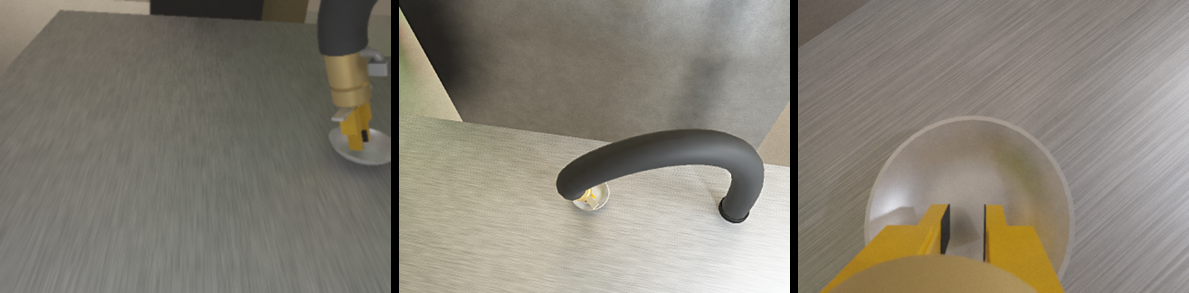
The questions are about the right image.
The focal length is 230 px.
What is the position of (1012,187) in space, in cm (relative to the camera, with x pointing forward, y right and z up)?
(16.3, 1.3, -2.9)

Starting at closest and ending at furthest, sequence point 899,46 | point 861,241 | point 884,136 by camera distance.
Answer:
point 861,241 < point 884,136 < point 899,46

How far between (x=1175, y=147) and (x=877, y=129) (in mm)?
223

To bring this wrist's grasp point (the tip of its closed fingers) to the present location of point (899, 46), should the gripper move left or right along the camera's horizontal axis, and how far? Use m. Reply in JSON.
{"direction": "left", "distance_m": 0.068}

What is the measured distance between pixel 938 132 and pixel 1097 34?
153mm

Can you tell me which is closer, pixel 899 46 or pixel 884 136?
pixel 884 136

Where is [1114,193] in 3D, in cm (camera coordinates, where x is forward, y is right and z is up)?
(15.9, 8.2, -3.2)

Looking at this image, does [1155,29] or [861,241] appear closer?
[861,241]

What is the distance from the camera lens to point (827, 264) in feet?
0.539

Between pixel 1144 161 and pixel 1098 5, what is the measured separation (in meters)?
0.139

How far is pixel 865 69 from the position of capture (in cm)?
20.7

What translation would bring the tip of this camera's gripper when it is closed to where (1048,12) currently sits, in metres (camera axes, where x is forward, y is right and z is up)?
(0.060, 0.064, 0.164)

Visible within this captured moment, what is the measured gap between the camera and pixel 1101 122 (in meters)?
0.174

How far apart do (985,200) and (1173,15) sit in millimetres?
215

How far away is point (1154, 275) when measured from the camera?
0.144m

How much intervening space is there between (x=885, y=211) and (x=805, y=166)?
0.295 feet

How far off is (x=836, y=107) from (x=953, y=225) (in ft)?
0.469

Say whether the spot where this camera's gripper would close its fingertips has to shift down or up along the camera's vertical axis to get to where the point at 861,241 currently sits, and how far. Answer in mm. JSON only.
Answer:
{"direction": "down", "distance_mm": 21}

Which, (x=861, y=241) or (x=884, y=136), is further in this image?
(x=884, y=136)

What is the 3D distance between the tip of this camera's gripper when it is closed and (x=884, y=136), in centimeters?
9.9

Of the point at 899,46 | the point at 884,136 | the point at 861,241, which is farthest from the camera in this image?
the point at 899,46

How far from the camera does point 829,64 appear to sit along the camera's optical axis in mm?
213

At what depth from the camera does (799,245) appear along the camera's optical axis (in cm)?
17.0

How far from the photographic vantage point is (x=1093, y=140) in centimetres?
17.1

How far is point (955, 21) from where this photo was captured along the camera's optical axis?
0.698 ft

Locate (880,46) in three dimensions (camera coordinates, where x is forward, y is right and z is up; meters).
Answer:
(0.213, -0.102, 0.091)

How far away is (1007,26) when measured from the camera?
0.676ft
